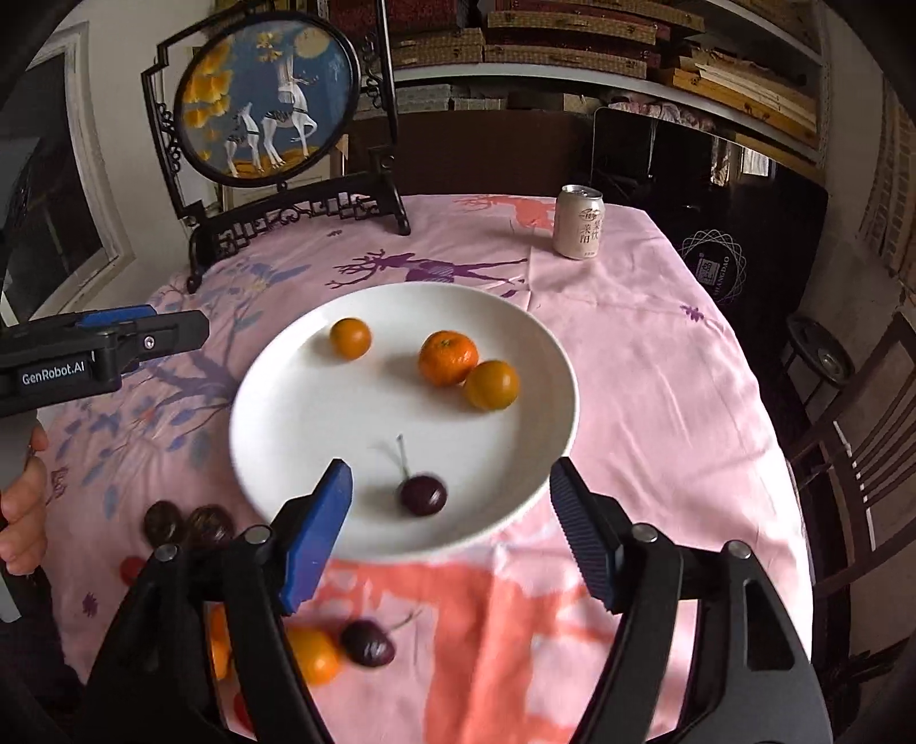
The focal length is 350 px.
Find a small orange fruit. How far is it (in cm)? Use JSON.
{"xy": [446, 357], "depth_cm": 25.4}
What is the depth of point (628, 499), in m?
0.200
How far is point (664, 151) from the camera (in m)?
0.768
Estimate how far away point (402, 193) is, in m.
1.135
